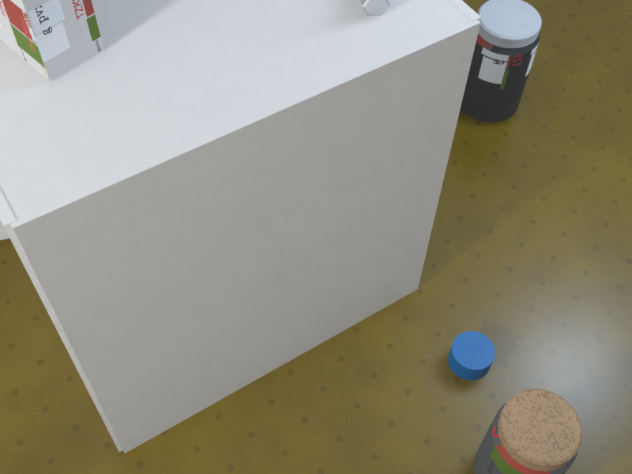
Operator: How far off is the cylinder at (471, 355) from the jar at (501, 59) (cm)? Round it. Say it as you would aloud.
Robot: thirty-one centimetres
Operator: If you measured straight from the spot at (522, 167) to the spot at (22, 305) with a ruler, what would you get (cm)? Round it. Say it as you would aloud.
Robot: fifty-three centimetres
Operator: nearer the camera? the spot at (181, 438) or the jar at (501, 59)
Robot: the spot at (181, 438)
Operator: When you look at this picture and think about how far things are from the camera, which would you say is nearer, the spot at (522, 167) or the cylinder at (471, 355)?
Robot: the cylinder at (471, 355)
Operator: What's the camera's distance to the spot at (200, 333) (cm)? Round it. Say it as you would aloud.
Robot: fifty-nine centimetres
